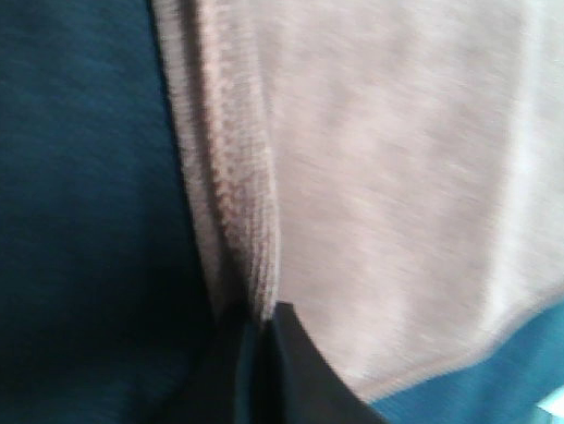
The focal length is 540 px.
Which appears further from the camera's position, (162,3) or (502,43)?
(502,43)

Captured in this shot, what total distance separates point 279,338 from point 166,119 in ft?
0.159

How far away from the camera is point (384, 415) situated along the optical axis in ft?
0.625

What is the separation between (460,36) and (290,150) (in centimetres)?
8.0

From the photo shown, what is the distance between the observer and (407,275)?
18.2cm

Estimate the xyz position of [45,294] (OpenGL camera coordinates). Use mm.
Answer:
(-43, -15, -97)

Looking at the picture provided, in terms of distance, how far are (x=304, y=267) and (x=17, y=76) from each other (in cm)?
8.5

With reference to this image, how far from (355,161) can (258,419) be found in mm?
75

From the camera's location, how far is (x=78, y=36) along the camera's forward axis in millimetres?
92

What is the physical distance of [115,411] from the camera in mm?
112

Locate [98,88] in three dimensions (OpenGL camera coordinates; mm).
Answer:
(-33, 22, -97)

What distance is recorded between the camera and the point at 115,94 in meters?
0.099

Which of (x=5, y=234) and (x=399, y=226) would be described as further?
(x=399, y=226)

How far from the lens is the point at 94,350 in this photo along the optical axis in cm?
10.6

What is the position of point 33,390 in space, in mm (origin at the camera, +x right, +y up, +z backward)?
(-46, -33, -99)

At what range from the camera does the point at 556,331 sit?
0.966 feet

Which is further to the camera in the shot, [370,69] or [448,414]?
[448,414]

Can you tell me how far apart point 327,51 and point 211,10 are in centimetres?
3.7

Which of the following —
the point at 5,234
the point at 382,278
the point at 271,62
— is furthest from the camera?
the point at 382,278

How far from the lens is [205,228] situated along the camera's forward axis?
0.118 meters

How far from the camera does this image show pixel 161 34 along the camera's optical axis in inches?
4.08

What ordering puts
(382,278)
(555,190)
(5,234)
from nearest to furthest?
(5,234), (382,278), (555,190)

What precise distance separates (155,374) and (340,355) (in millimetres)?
65
